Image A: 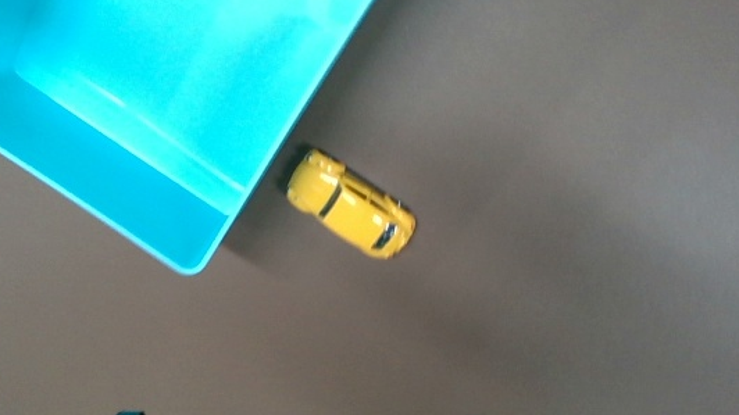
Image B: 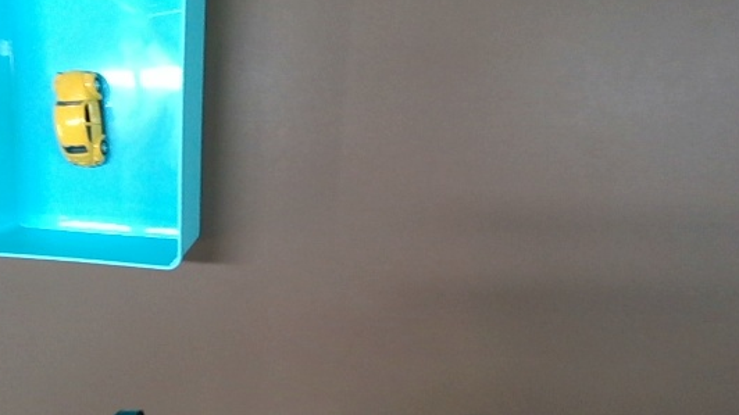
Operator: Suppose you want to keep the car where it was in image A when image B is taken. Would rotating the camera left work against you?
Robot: No
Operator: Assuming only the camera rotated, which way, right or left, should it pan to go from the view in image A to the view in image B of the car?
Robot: Right
